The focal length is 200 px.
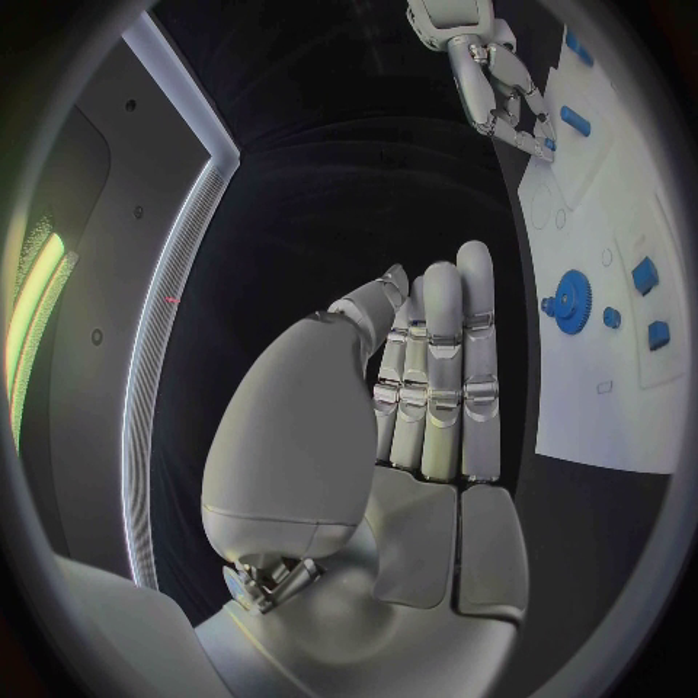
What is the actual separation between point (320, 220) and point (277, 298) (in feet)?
1.064

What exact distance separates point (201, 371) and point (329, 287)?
2.675ft

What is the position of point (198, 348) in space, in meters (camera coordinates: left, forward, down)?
(0.887, 0.943, -0.005)

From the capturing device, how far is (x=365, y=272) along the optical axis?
65.2 centimetres

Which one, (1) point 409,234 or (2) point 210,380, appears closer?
(1) point 409,234

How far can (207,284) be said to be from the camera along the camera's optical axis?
1.041 metres

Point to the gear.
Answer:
(570,301)

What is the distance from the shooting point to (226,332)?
2.853ft

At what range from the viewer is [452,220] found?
56.4cm

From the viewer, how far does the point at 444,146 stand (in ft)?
1.993

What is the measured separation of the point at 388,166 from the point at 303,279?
530mm

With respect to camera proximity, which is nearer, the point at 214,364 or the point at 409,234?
the point at 409,234

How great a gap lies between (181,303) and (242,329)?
34.94 inches

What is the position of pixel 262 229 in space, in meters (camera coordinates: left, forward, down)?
(0.478, 0.922, -0.515)

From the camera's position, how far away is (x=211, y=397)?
0.830 meters

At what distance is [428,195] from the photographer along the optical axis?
0.608m

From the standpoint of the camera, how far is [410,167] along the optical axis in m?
0.650
